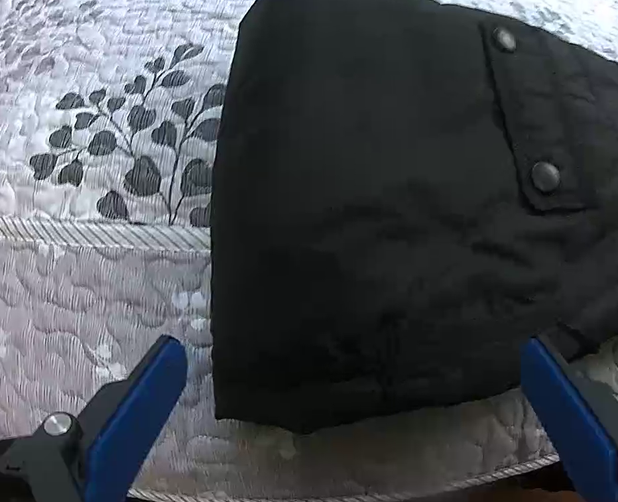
Question: Find the distance between the spot at pixel (272, 414) and the camera. (Unit: mm)
Answer: 157

Question: How far do you reckon the black pants at (404, 204) is from the spot at pixel (42, 127) (mm)?
Answer: 273

Question: Checking: how far is the black pants at (404, 204) from my camera right now (mm)?
Answer: 166

Question: How far does the camera sit from the spot at pixel (65, 130) (mm)?
Answer: 257

Question: How much distance separates the camera from the spot at pixel (42, 127) (mm)?
Answer: 256

Question: Checking: how far is the spot at pixel (515, 62) from my camera right now (mm)?
Answer: 192

Question: What is the distance between the spot at pixel (130, 41) and the spot at pixel (515, 62), measured point to point (mm)?
Answer: 308

Question: how far away is the spot at pixel (454, 378) from the camera in this shot
(Unit: mm)
Answer: 149

